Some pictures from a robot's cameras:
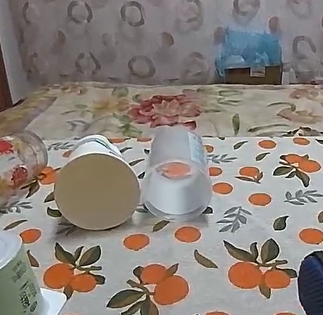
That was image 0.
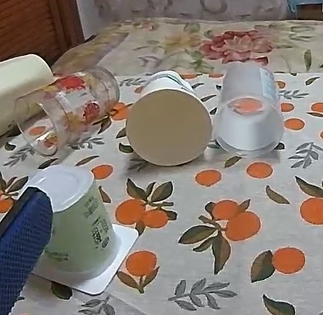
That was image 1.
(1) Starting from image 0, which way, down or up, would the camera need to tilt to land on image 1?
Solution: Down.
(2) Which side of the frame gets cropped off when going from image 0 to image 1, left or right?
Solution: Right.
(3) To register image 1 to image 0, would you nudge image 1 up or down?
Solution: Down.
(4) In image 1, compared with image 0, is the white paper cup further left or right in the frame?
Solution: Right.
